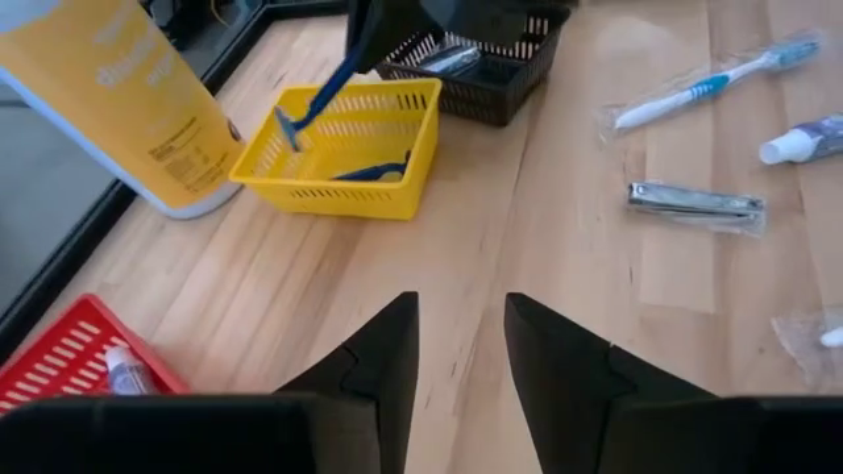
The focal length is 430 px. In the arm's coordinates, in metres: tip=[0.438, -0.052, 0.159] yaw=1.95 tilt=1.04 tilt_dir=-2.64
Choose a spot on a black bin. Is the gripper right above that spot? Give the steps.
Black bin: pixel (484, 94)
Spot straight below the gripper: (504, 455)
Offset right in the image ≈ 0.017 m (as if seen from straight overhead; perspective puts the point's pixel left of the landing spot)
Offset up in the image ≈ 0.248 m
Image right, in the arm's axes = (cos(yaw), sin(yaw)) = (cos(1.95), sin(1.95)) = (-0.370, 0.929)
Image up, in the arm's axes = (-sin(yaw), cos(yaw)) = (-0.929, -0.370)
Move = offset right × image right + offset up × image up = 0.017 × (-0.370, 0.929) + 0.248 × (-0.929, -0.370) = (-0.237, -0.076) m
Goal = tip + move = (0.438, -0.052) + (-0.237, -0.076) = (0.201, -0.128) m
Length of the move = √((-0.237)² + (-0.076)²) = 0.249 m
Lined up (within 0.02 m)? 0.249 ≥ 0.02, so no
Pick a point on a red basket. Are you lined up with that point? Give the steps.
Red basket: pixel (59, 369)
Spot straight below the gripper: (504, 455)
Offset right in the image ≈ -0.300 m
Offset up in the image ≈ 0.063 m
Image right, in the arm's axes = (cos(yaw), sin(yaw)) = (cos(1.95), sin(1.95)) = (-0.370, 0.929)
Image up, in the arm's axes = (-sin(yaw), cos(yaw)) = (-0.929, -0.370)
Move = offset right × image right + offset up × image up = -0.300 × (-0.370, 0.929) + 0.063 × (-0.929, -0.370) = (0.052, -0.302) m
Goal = tip + move = (0.438, -0.052) + (0.052, -0.302) = (0.490, -0.354) m
Length of the move = √(0.052² + (-0.302)²) = 0.306 m
Lined up (within 0.02 m)? 0.306 ≥ 0.02, so no
